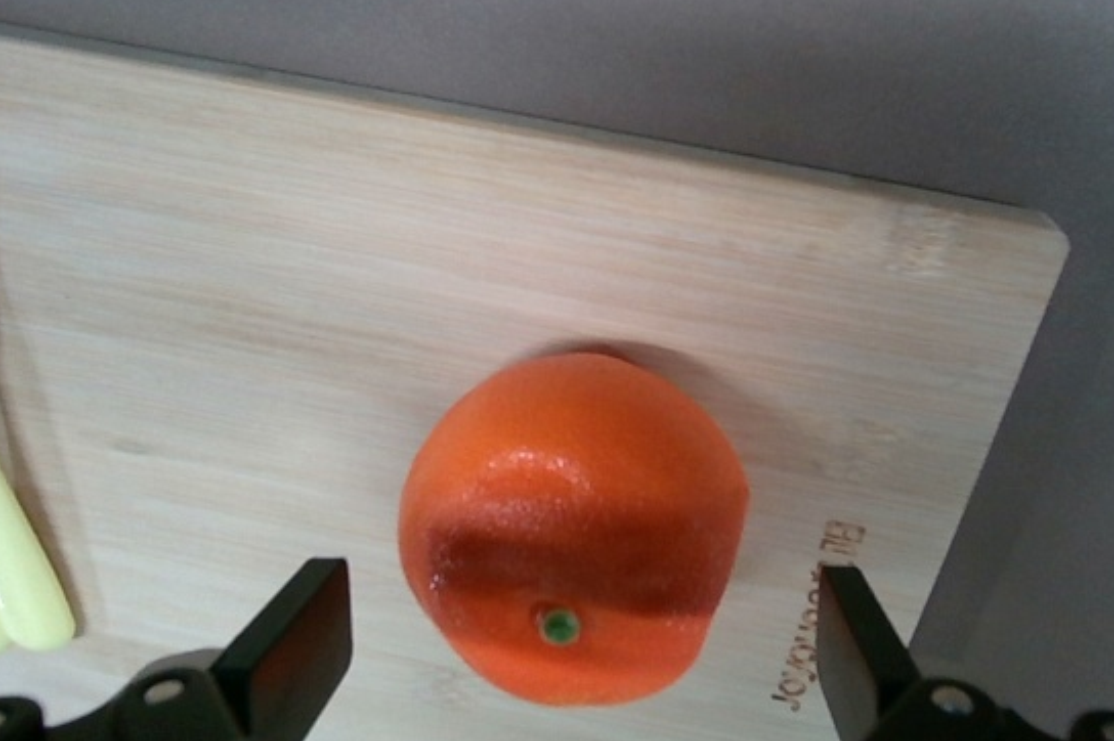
How wide is the orange from the gripper's point of view in millimeters? Digits only.
69
